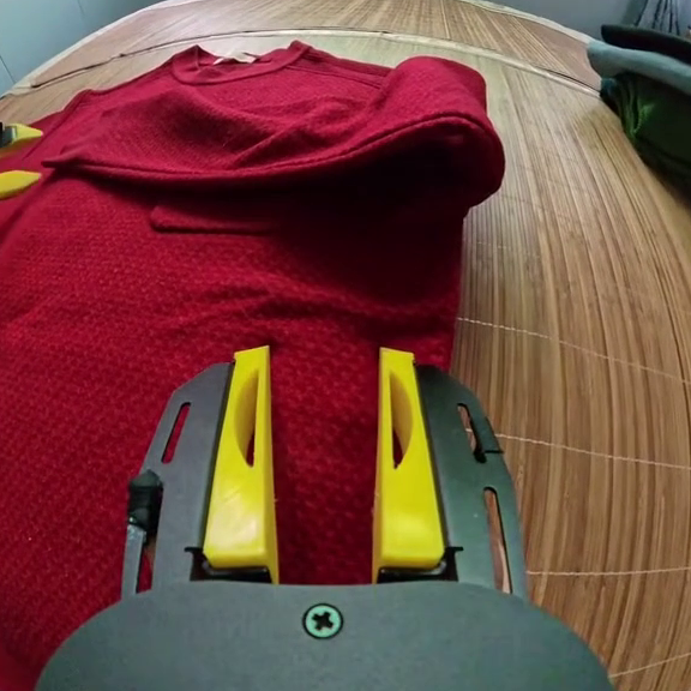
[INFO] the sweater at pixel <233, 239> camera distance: 20.8 cm
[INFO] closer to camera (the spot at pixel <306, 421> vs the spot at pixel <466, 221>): the spot at pixel <306, 421>
